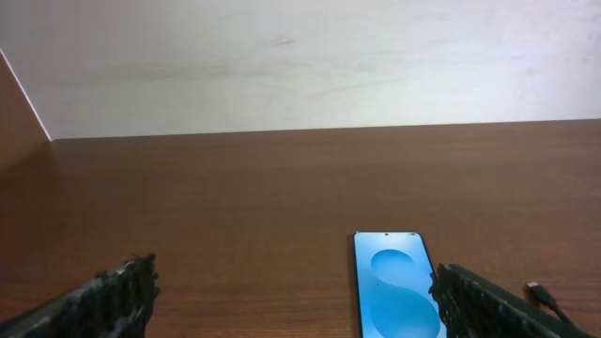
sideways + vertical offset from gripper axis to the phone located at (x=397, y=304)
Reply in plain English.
The sideways and vertical offset from the gripper's axis to the phone located at (x=397, y=304) is 85 millimeters right and 151 millimeters down.
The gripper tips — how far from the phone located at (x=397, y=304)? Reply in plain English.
From the end effector fingertips to the phone located at (x=397, y=304) it is 209 millimeters.
